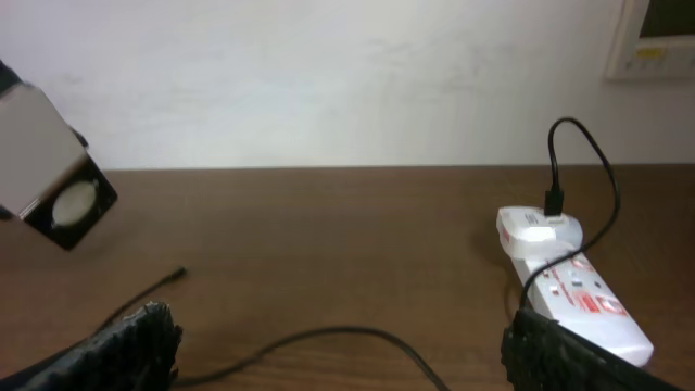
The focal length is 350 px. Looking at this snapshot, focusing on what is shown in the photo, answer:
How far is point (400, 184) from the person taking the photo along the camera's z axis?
0.56 m

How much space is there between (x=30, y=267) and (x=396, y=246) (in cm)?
44.5

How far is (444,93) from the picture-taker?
561mm

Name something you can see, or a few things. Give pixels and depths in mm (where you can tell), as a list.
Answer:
- white wall (327, 75): 565 mm
- socket (577, 293): 299 mm
- cable (348, 329)

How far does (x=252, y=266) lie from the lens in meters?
0.40

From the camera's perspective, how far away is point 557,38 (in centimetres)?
50.8

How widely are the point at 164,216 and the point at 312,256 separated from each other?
0.25 metres

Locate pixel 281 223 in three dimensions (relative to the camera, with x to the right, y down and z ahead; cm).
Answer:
(-8.5, 3.9, 48.1)

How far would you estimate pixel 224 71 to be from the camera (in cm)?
57.8

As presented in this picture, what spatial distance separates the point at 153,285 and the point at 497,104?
54.3cm

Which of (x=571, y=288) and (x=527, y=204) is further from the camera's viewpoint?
(x=527, y=204)

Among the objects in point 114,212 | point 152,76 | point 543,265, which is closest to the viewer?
point 543,265

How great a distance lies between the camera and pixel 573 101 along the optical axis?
0.55 metres

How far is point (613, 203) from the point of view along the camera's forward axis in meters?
0.47

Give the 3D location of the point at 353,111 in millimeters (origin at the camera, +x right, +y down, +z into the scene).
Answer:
(15, -138, 588)

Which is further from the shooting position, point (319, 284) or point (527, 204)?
point (527, 204)

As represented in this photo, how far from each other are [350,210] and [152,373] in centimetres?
42.0

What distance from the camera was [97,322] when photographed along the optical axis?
13.33 inches
